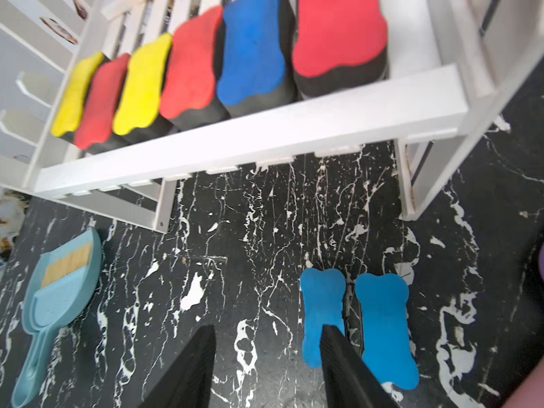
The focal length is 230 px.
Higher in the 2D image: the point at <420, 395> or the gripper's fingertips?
the gripper's fingertips

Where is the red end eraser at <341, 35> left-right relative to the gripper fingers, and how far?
right by 29 mm

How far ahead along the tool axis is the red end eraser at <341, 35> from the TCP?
52 mm

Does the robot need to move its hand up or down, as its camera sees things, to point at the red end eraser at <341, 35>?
up

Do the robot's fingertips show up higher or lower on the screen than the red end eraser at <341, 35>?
lower

